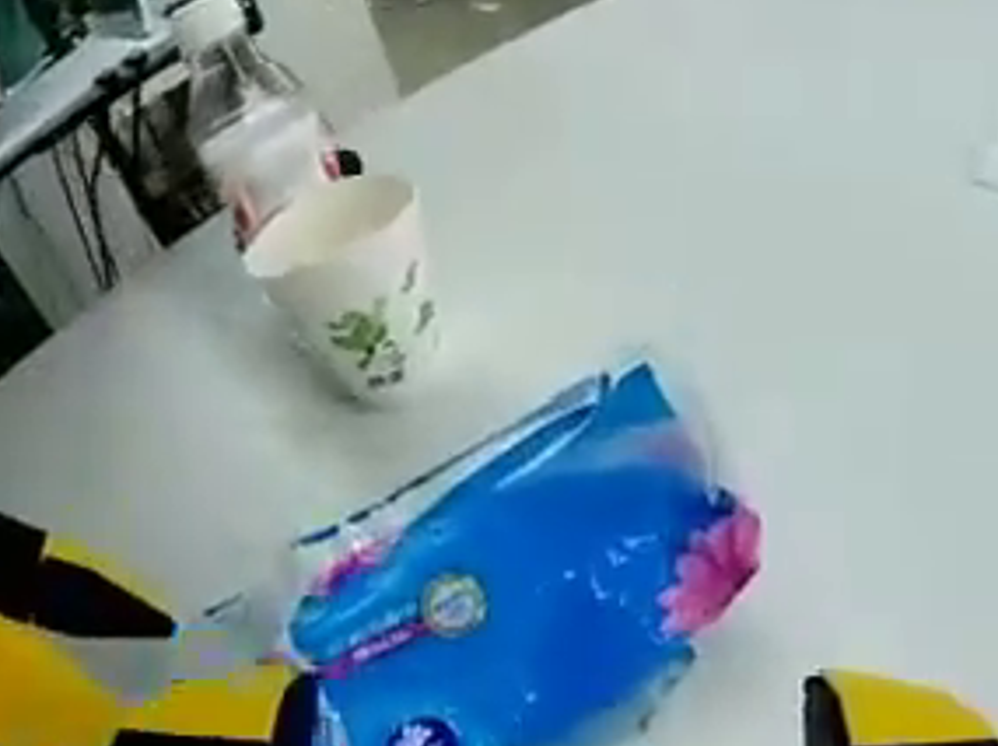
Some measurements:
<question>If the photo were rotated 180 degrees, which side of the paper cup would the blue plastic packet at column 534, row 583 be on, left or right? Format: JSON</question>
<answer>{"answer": "left"}</answer>
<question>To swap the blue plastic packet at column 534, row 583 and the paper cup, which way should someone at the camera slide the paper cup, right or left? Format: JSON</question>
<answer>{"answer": "right"}</answer>
